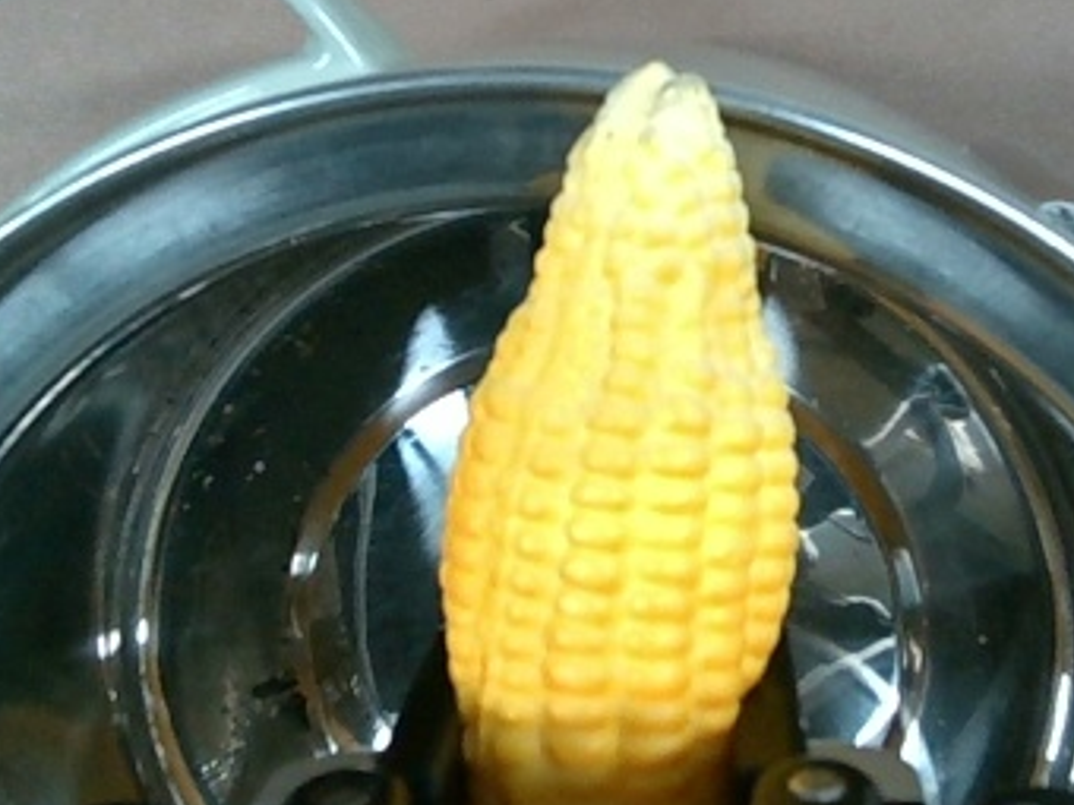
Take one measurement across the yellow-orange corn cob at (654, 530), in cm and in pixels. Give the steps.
Actual size ≈ 4.3 cm
Endpoints: (448, 523), (795, 536)
Apparent size = √((795 - 448)² + (536 - 523)²) = 347 px
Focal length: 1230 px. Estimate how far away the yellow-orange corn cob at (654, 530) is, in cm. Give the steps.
Distance = focal length × actual size / apparent size = 1230 × 4.3 / 347 = 15.2 cm
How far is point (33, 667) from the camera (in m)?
0.20
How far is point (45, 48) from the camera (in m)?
0.28
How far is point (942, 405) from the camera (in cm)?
18.4
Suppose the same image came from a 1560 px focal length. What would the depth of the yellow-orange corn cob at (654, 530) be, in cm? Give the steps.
Distance = focal length × actual size / apparent size = 1560 × 4.3 / 347 = 19.3 cm
